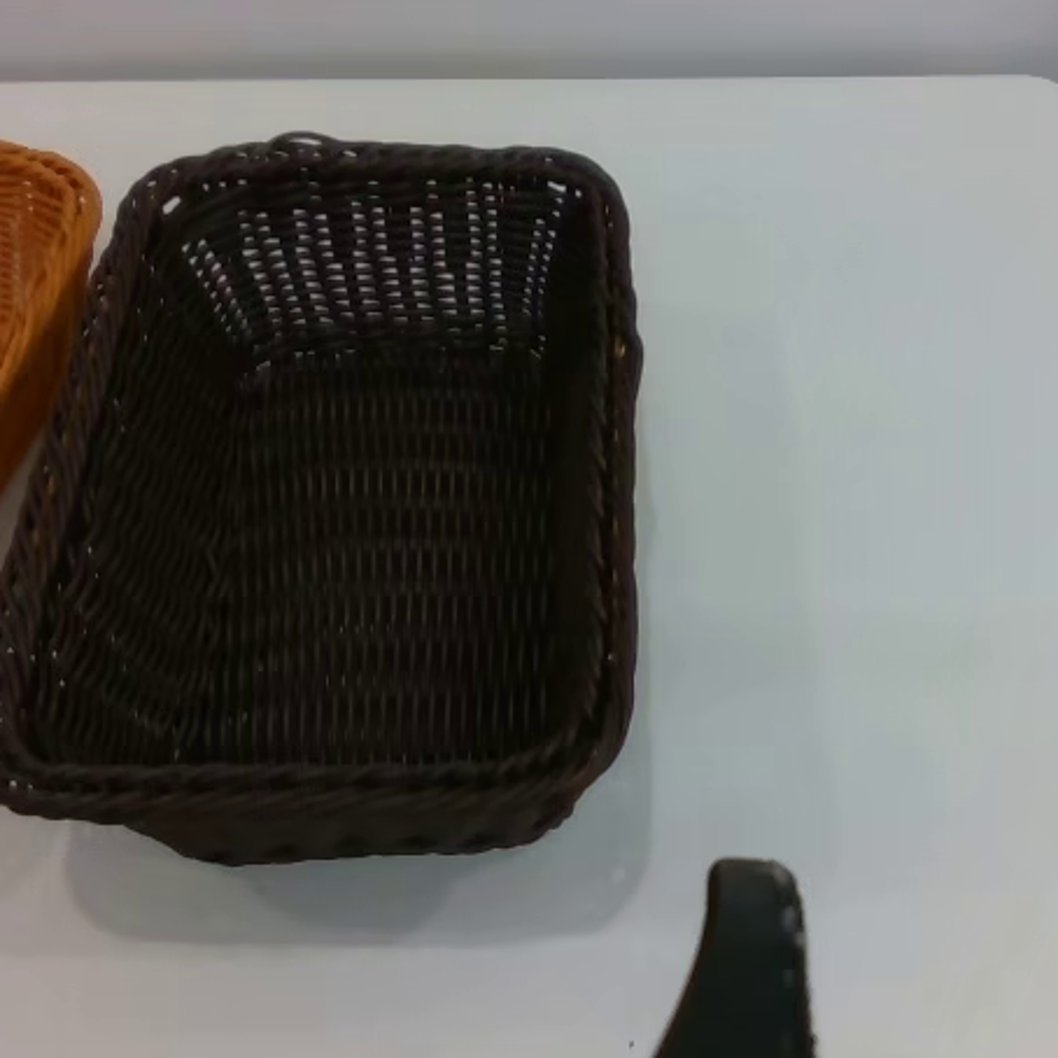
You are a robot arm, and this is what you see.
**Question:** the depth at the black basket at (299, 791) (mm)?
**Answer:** Somewhere near 417 millimetres.

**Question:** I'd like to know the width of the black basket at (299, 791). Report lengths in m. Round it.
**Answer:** Close to 0.20 metres.

